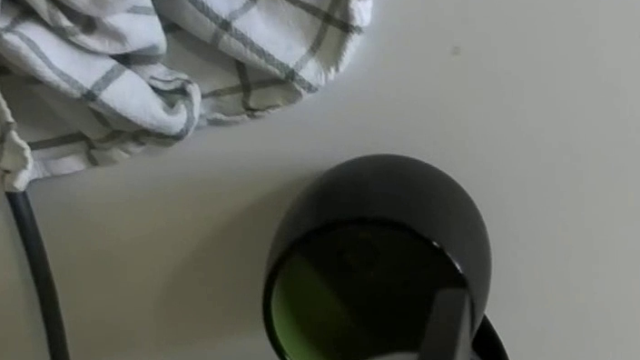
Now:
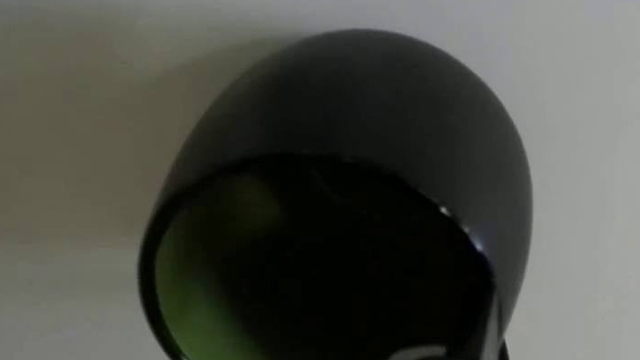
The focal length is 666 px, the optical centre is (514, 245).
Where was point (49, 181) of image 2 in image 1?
[175, 298]
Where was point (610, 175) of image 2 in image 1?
[548, 217]
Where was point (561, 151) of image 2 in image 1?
[511, 207]
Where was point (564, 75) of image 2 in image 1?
[501, 158]
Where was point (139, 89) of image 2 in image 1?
[231, 223]
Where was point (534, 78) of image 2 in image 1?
[483, 163]
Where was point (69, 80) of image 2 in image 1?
[186, 226]
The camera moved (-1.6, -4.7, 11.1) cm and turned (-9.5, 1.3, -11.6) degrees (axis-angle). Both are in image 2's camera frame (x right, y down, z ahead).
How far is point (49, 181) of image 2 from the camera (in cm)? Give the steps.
In image 1: (175, 298)
Lens distortion: small
With the camera's turn undone = (175, 298) rotated by (9.5, -1.3, 11.6) degrees = (160, 116)
Disparity in x = 160 - 49 = 111 px
Pixels from centre = 160 - 514 = -354 px
Depth = (focal length * move right - pixels from centre * move ahead) / disparity = (666 * (-1.6) - (-354) * 11.1) / 111 = (-1065.6 - (-3929.4)) / 111 = 2863.8 / 111 = 25.8 cm
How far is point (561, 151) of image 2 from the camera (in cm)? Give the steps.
In image 1: (511, 207)
Lens distortion: small
With the camera's turn undone = (511, 207) rotated by (9.5, -1.3, 11.6) degrees = (515, 93)
Disparity in y = 93 - 151 = -58 px
Pixels from centre = 93 - 245 = -152 px
Depth = (focal length * move down - pixels from centre * move ahead) / disparity = (666 * (-4.7) - (-152) * 11.1) / (-58) = (-3130.2 - (-1687.2)) / (-58) = -1443 / (-58) = 24.9 cm
